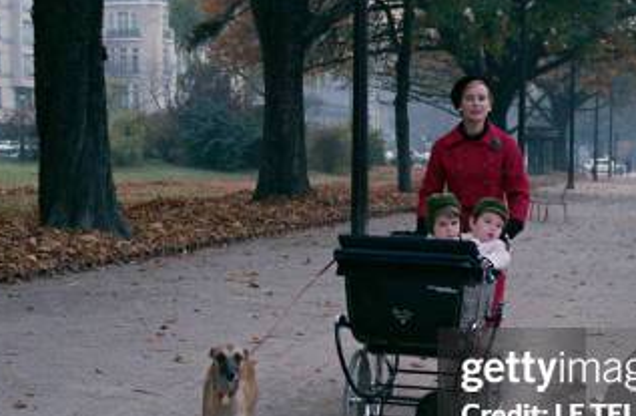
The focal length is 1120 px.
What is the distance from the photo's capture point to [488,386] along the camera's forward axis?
17.8 feet

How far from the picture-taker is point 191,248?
15.6 metres

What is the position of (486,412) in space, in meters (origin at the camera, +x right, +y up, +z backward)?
(0.80, -0.97, -5.31)

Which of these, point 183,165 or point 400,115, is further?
point 183,165

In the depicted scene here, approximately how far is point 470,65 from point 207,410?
36395 mm

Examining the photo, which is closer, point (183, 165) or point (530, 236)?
point (530, 236)

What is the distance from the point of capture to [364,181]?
51.2 feet

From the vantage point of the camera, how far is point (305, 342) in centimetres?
894

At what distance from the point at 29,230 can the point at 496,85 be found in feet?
101

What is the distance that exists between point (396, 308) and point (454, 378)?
1.37ft

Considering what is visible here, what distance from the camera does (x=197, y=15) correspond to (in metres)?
63.7

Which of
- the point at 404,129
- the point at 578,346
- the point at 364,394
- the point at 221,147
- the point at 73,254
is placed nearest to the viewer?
the point at 364,394

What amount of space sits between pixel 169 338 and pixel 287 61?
15.0m

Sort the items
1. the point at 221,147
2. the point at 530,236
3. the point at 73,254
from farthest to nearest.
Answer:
the point at 221,147 > the point at 530,236 > the point at 73,254

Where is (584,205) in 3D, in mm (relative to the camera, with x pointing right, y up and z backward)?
(7555, 54, -31765)

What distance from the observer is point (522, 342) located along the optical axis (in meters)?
7.83

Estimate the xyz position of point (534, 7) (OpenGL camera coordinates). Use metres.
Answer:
(6.44, 5.95, -33.59)

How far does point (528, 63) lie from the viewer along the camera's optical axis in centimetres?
4269

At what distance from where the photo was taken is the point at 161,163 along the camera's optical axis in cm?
4751

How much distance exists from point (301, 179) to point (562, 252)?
8.25 meters

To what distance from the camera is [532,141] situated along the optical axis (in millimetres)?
59099

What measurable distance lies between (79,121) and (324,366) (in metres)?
8.00

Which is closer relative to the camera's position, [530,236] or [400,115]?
[530,236]
